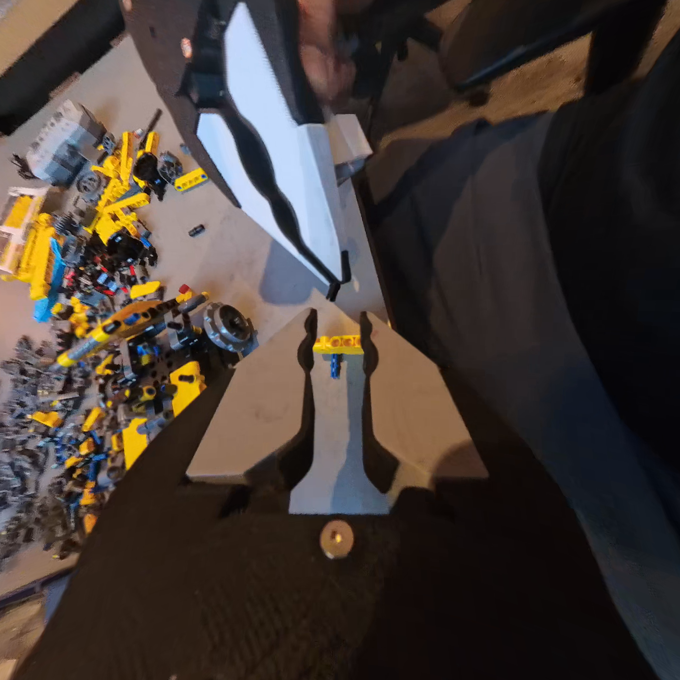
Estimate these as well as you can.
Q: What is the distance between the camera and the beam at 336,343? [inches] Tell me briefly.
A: From where the picture was taken, the beam at 336,343 is about 7.0 inches away.
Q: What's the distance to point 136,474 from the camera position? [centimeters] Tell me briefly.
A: The z-distance from the camera to point 136,474 is 6.4 centimeters.
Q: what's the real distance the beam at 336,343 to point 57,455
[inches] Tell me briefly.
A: The beam at 336,343 and point 57,455 are 12.1 inches apart.
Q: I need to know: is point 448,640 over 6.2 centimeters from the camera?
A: No
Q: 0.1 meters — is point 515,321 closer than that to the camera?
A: No
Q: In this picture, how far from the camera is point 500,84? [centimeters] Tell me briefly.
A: Along the camera's viewing axis, point 500,84 is 91.4 centimeters out.
